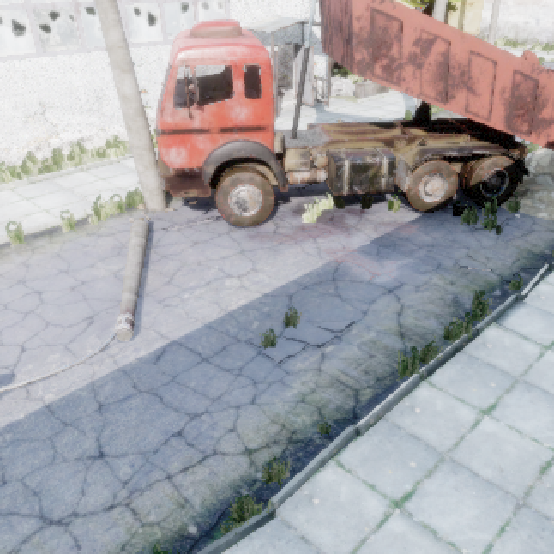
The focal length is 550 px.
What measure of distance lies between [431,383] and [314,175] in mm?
6206

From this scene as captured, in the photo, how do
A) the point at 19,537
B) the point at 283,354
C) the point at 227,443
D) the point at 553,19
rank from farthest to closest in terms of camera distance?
the point at 553,19 → the point at 283,354 → the point at 227,443 → the point at 19,537

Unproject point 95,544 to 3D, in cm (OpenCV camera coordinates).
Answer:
(-186, 278, 579)

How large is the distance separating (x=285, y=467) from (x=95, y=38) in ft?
76.9

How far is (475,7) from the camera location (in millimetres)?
40136

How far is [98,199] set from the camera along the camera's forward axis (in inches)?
513

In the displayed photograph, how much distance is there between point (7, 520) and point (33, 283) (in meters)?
5.36

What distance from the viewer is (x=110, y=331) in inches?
360

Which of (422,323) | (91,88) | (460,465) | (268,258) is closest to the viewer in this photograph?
(460,465)

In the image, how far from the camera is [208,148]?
37.4ft

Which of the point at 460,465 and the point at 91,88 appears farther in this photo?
the point at 91,88

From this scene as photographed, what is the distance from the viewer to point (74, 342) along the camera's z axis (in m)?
8.95

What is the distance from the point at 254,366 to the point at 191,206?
20.8ft

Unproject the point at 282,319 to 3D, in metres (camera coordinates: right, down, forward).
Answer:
(0.12, 0.74, 9.25)

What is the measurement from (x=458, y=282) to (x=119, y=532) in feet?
23.4

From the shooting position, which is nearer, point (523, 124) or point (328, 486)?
point (328, 486)

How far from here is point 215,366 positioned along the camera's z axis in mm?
8254

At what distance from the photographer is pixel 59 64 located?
16502 mm

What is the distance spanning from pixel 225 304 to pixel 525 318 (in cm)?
517

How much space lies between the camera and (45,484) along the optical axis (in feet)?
21.4

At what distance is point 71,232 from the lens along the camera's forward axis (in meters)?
12.5

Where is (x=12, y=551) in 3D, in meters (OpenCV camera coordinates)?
(-2.67, 2.81, 5.79)

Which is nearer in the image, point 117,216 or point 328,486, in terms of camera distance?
point 328,486
